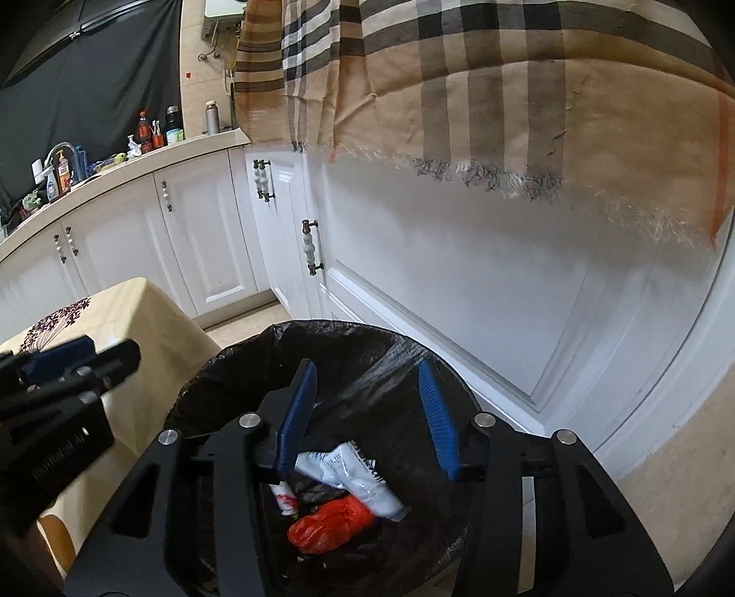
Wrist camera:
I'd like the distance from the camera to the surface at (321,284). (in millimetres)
The camera is 622 mm from the surface at (321,284).
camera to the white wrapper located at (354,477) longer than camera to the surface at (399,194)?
No.
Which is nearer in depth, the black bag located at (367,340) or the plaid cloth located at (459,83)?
The plaid cloth is in front.
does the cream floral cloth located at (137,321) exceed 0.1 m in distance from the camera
Yes.
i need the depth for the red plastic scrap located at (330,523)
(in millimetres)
Estimated at 199 mm.
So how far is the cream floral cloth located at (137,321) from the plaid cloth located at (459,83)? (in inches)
approx 12.9 in
